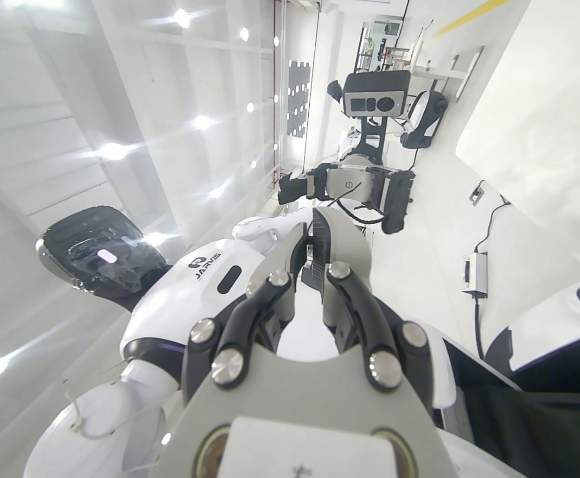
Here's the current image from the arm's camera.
Of the spot at (399, 30) and the spot at (447, 414), which lies nearer to the camera? Reply in plain English.
=> The spot at (447, 414) is closest.
How far away does the spot at (519, 422) sit from the point where this was shot? Round it. Reply in plain English.
=> 0.5 m from the camera.
Along the viewing direction, how far away is the spot at (219, 122)? Round it. Reply in plain English.
=> Its depth is about 5.2 m.
